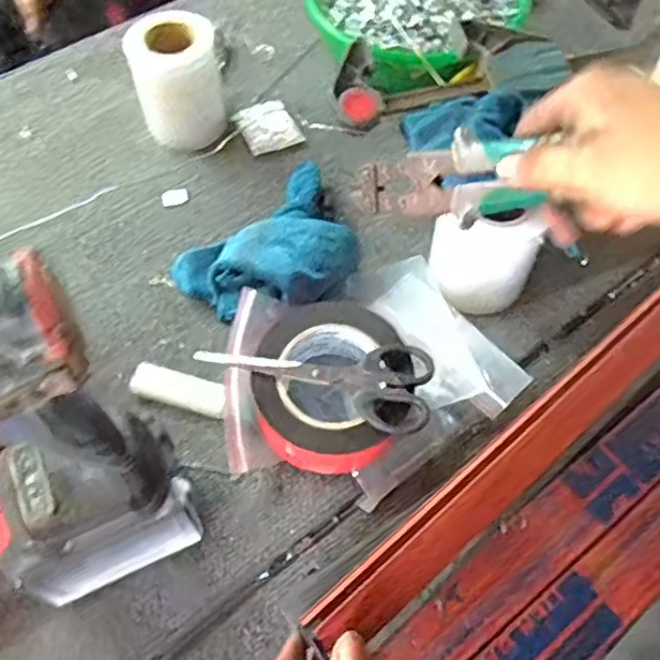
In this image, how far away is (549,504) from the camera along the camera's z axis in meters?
0.483

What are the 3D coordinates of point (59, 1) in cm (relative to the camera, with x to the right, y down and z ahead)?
(-40.4, -49.0, 100.2)

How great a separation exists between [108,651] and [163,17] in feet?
1.745

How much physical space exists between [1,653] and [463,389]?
0.382 meters

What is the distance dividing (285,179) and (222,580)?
0.379 metres

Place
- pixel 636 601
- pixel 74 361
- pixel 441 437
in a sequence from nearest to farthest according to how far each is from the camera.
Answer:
1. pixel 74 361
2. pixel 636 601
3. pixel 441 437

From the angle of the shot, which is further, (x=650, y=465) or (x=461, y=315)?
(x=461, y=315)

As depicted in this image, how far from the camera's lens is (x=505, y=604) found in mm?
458

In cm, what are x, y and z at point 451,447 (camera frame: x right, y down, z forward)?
(9.6, 9.2, 53.0)

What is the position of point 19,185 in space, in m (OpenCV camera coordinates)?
(-0.309, -0.143, 0.669)

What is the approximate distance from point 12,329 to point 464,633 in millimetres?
352

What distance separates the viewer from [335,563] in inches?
19.37

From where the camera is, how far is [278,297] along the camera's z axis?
0.543 meters

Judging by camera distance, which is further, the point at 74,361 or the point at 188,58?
the point at 188,58

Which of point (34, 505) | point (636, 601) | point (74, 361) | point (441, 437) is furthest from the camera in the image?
point (441, 437)

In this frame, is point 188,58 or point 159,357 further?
point 188,58

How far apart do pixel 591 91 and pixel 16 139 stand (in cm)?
58.8

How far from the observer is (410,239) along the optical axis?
2.008 feet

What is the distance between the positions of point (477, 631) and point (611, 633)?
9.0 cm

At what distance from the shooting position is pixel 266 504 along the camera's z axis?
0.506m

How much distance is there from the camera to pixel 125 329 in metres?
0.581

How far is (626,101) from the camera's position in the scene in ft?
1.056

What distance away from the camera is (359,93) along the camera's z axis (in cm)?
60.0
